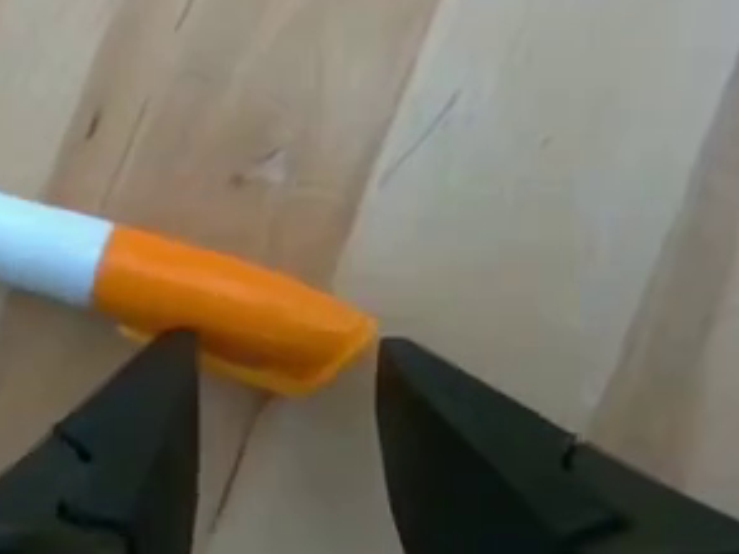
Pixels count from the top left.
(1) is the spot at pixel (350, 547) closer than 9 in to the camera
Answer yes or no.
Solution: Yes.
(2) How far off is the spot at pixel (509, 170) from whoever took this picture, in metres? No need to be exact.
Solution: 0.12 m.
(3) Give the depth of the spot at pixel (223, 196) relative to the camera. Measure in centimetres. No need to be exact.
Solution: 12 cm.
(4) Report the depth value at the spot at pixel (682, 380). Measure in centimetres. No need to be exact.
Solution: 13 cm.
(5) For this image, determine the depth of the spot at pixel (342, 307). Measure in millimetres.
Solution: 112 mm.
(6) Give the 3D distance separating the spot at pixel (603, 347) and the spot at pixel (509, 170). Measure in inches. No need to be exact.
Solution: 1 in.
